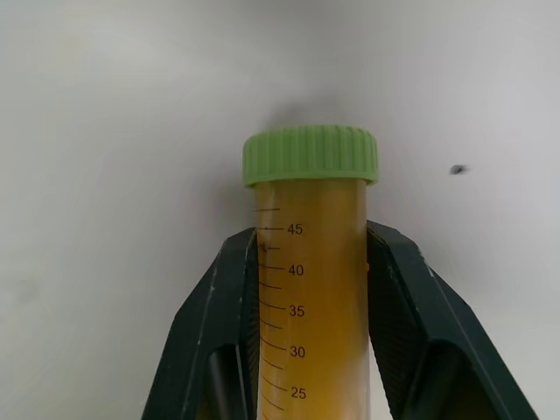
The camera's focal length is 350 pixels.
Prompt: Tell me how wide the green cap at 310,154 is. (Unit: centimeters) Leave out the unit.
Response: 1.2

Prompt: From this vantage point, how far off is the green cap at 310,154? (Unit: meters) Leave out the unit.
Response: 0.079

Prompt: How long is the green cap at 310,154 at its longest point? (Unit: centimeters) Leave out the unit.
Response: 3.4

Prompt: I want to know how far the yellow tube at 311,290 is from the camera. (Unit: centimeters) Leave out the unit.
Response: 8.0

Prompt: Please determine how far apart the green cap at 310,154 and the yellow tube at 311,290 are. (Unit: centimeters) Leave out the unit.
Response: 3.1

